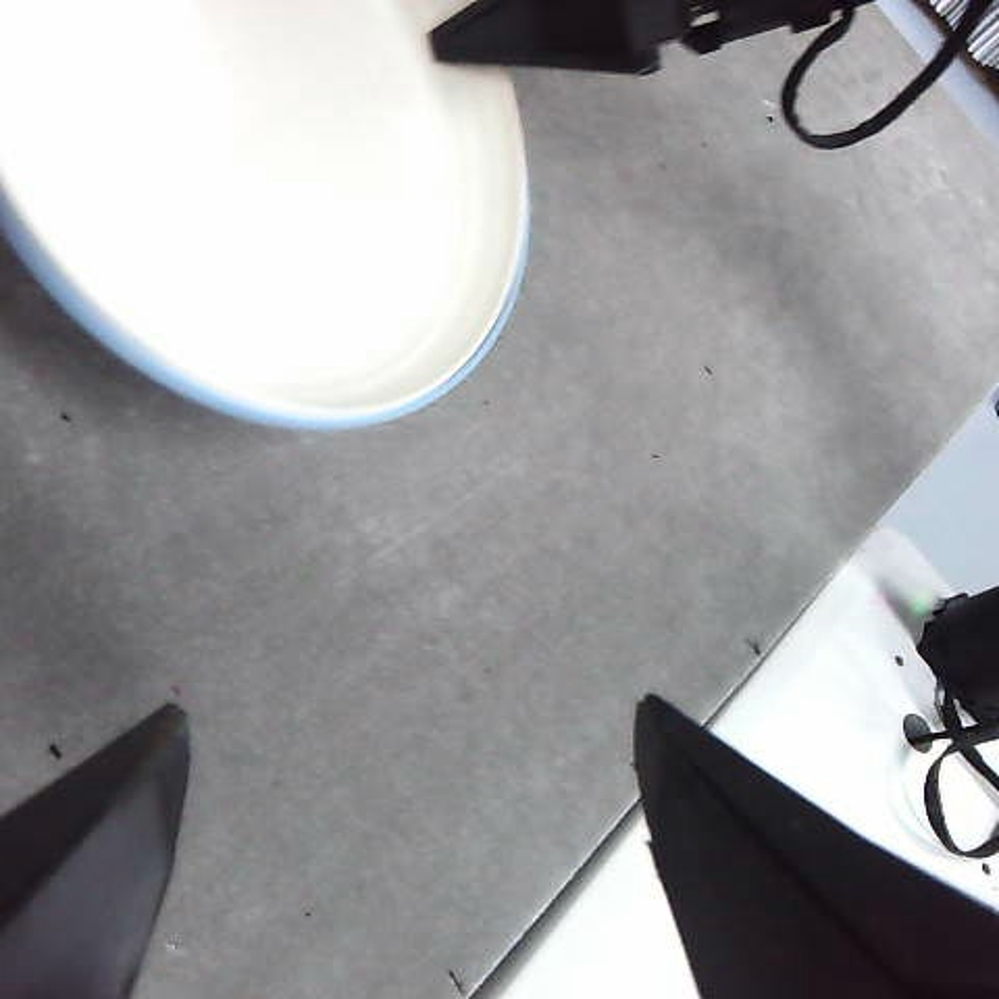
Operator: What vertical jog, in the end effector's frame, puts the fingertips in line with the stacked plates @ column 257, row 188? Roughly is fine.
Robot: Go 2 in up.
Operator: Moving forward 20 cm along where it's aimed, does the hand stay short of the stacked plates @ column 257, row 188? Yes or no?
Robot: yes
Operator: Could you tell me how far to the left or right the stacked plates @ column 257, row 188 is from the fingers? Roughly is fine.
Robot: Estimate: 2 in to the left.
